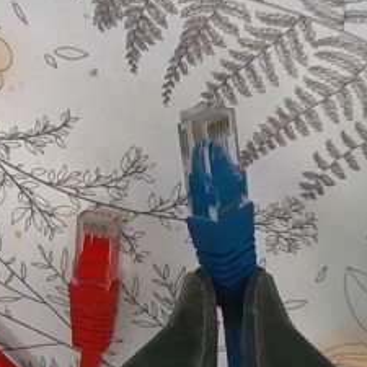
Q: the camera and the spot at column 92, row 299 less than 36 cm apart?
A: yes
